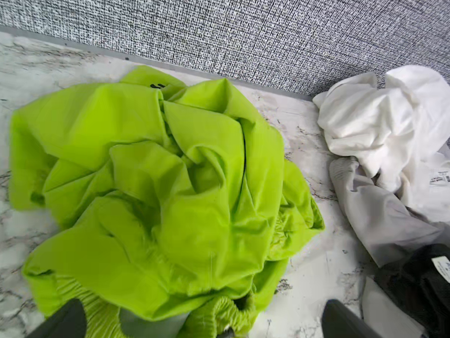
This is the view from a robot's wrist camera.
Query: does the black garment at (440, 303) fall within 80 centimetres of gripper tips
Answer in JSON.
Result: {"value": true}
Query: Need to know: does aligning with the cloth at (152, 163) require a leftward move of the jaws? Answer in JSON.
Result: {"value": true}
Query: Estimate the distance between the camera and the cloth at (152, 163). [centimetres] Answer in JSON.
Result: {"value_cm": 22.5}
